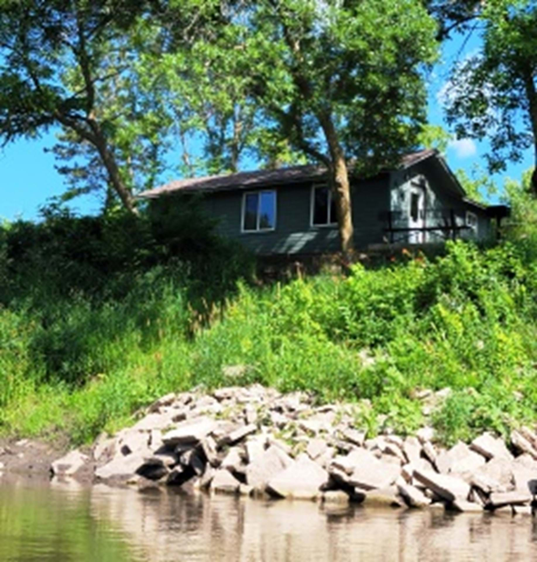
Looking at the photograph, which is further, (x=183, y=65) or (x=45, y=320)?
(x=183, y=65)

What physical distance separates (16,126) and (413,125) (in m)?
11.9

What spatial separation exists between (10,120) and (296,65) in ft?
30.7

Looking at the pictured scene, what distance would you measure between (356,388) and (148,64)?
1874cm

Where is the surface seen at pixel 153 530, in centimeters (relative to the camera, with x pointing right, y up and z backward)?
(-87, -189, -686)

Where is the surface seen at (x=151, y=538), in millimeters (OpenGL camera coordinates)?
(-835, -1838, -6445)

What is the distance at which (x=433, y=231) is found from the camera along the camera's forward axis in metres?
34.1

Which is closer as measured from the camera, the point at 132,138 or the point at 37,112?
the point at 37,112

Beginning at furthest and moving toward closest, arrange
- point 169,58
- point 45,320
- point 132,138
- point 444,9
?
point 132,138
point 444,9
point 169,58
point 45,320

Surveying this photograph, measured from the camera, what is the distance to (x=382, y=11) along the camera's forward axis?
22594 mm

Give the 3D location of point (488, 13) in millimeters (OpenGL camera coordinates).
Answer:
(5551, 6753, -22828)

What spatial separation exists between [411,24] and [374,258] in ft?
22.6

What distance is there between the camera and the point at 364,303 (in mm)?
15633

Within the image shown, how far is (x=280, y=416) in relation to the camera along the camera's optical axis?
1109cm

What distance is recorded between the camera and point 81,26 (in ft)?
93.7

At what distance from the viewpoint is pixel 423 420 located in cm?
1074

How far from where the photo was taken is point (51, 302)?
765 inches

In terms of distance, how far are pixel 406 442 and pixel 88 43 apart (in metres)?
23.7

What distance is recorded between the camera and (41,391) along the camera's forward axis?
1498 cm

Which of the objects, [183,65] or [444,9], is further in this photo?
[444,9]

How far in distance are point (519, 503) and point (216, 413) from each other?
4.15 m

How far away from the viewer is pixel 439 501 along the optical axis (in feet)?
29.8

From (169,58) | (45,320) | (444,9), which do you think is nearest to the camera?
(45,320)
